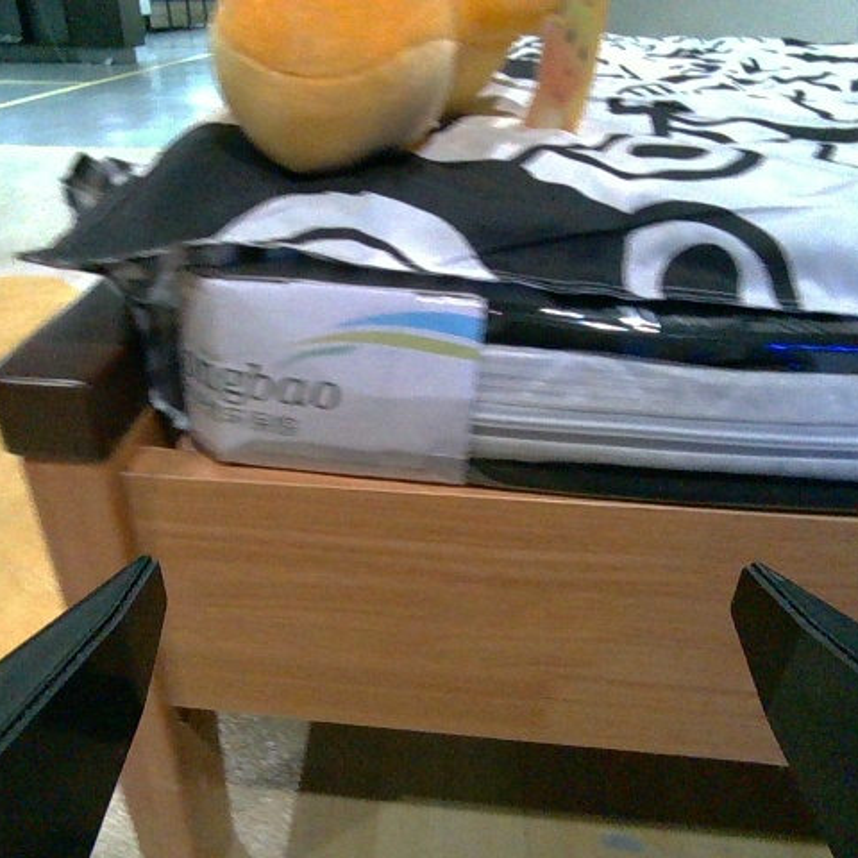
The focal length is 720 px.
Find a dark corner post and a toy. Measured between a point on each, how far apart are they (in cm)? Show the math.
Dark corner post: pixel (72, 383), depth ≈ 25.1 cm
Toy: pixel (345, 74), depth ≈ 25.9 cm
Gap across the image ≈ 14.9 cm
Depth gap = 25.9 - 25.1 = 0.8 cm
Straight-line distance = √(gap across the image² + depth gap²) = √(14.9² + 0.8²) = 14.9 cm
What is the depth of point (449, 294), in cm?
25.3
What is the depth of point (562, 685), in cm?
33.1
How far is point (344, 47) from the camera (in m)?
0.25
